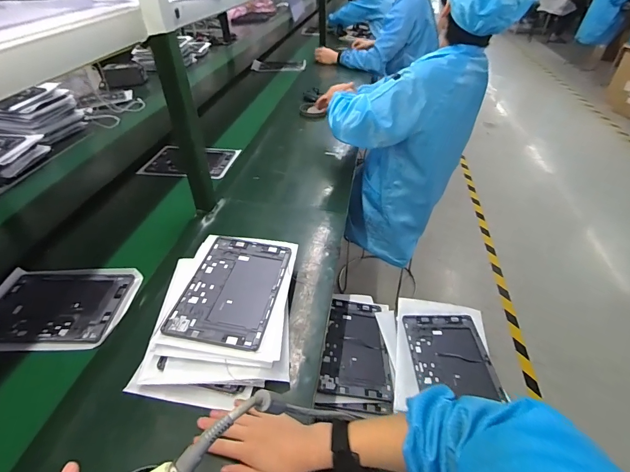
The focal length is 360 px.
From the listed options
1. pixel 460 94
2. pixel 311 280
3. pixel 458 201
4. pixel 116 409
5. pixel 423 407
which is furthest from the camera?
pixel 458 201

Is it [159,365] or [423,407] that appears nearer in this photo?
[423,407]

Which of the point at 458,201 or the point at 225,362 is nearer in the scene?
the point at 225,362

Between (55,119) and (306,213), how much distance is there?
37.89 inches

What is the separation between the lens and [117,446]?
50.3 cm

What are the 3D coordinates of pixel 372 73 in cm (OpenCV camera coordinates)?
(30.2, -84.9, 186.3)

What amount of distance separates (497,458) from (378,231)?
3.382 ft

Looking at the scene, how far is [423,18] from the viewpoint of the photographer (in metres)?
1.812

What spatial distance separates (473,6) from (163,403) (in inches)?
41.42

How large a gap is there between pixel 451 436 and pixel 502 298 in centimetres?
135.8

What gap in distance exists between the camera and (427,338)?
2.674 feet

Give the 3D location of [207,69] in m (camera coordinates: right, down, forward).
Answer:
(-0.674, -1.045, 2.234)

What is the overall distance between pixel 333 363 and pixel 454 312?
33.7 cm

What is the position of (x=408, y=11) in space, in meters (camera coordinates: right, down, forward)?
(0.468, -1.128, 1.792)

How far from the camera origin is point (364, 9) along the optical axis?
242.8 centimetres

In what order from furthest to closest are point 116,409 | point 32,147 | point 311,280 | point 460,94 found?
1. point 32,147
2. point 460,94
3. point 311,280
4. point 116,409

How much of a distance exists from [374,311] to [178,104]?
66.0cm

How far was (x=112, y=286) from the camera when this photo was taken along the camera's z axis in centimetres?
72.7

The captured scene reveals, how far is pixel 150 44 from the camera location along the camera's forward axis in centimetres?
68.5

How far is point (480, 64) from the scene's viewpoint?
100.3 cm

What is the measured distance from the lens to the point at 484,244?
1.800m

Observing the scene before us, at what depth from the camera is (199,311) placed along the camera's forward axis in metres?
0.618

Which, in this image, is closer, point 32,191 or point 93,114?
point 32,191
